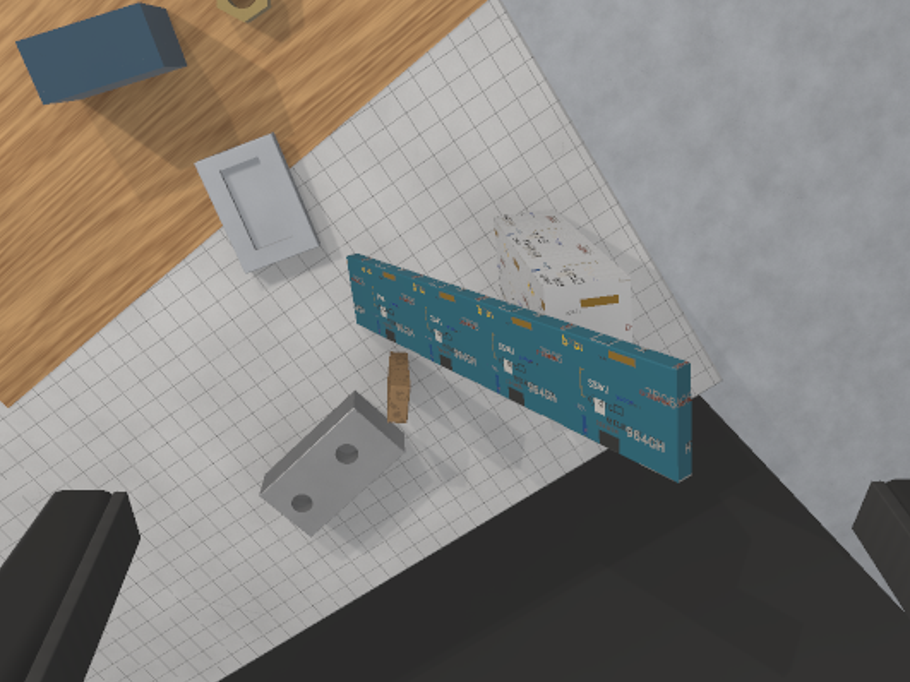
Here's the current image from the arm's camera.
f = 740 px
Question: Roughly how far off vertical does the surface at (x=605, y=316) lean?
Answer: 90 deg

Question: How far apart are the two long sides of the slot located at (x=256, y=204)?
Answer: 23 mm

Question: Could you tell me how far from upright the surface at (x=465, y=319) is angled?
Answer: 30 deg

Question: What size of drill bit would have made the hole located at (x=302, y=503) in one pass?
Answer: 13 mm

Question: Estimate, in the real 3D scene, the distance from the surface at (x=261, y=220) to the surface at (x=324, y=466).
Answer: 153 mm

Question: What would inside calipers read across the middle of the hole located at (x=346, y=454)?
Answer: 14 mm

